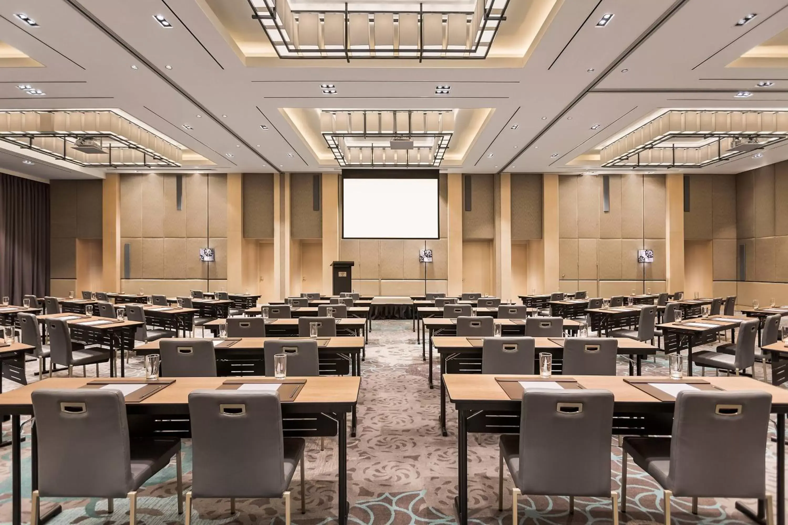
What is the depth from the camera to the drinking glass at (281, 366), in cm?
277.5
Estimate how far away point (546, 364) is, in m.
2.78
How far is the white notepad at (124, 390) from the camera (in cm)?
261.3
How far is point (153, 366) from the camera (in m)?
2.74
